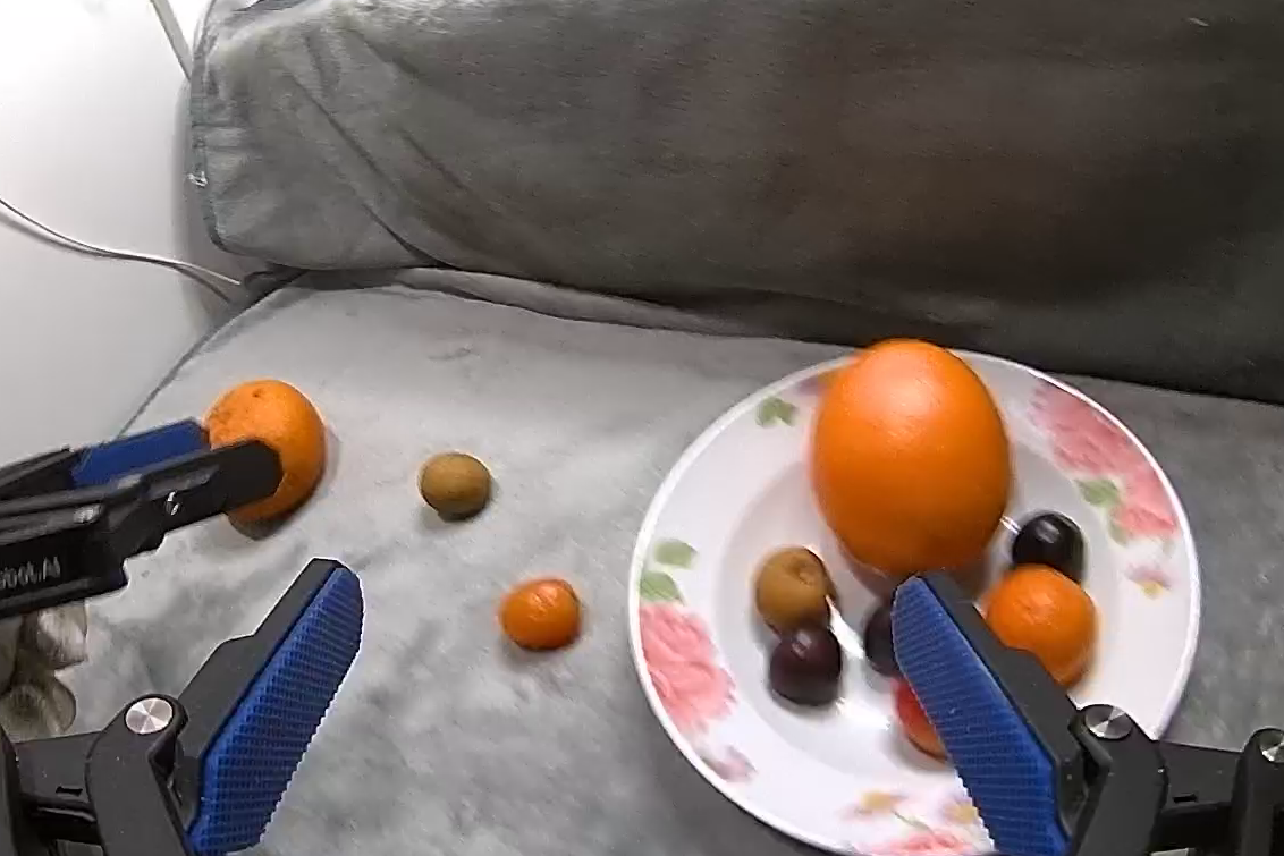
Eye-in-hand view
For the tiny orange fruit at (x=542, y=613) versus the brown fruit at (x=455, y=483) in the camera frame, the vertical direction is down.
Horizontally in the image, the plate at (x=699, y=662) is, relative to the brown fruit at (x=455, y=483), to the right.
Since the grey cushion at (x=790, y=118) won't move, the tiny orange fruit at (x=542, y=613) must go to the right in the image to meet it.
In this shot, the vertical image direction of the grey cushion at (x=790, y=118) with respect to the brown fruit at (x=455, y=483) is up.
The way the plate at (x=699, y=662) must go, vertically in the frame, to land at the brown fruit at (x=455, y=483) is up.
